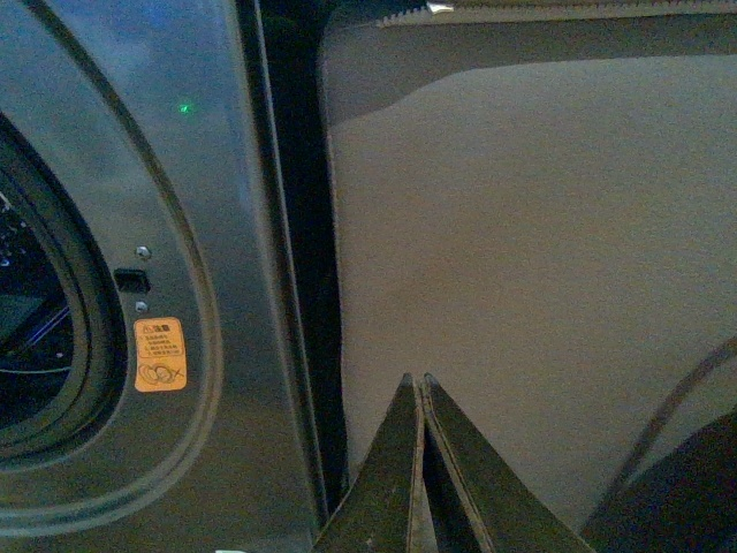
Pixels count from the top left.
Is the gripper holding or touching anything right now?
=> No, the gripper doesn't appear to be holding anything.
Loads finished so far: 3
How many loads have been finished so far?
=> 3 loads have been finished so far.
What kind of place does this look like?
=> A dim laundry area
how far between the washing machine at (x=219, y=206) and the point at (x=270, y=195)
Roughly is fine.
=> Around 3cm
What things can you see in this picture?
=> Front-loading machine, orange sticker, pale panel, dark gripper
